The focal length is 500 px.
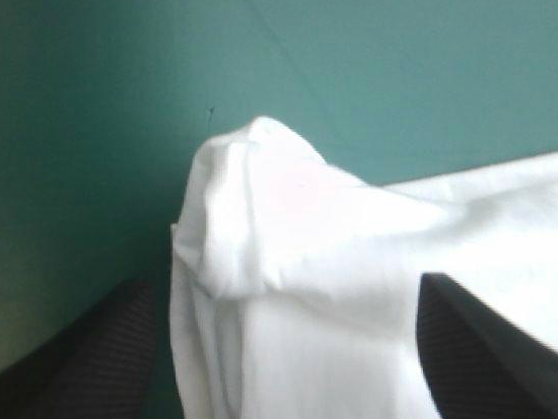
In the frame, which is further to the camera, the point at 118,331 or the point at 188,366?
the point at 188,366

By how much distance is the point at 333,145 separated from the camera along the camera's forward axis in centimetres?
19.9

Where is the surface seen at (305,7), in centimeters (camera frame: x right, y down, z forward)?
(1.1, -8.1, 19.7)

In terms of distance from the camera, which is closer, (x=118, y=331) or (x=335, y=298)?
(x=118, y=331)

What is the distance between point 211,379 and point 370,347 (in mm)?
59

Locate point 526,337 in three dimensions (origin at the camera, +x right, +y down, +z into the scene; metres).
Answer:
(0.043, 0.022, 0.089)

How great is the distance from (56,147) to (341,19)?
0.120 meters

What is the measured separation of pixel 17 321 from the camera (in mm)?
177

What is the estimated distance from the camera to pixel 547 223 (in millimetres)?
208

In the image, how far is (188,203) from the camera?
18.3cm

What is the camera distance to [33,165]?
0.179m

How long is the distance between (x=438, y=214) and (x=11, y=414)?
16.9 centimetres

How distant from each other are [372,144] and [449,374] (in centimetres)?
11.6

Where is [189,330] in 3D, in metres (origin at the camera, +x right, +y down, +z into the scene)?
(-0.033, 0.044, 0.186)

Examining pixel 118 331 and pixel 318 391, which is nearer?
pixel 118 331

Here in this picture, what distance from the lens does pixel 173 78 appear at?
7.38 inches

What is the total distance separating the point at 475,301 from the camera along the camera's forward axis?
0.333 feet

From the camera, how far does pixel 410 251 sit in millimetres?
195

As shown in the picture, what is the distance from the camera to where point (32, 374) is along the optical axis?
0.080 m

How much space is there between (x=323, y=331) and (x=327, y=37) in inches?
4.51
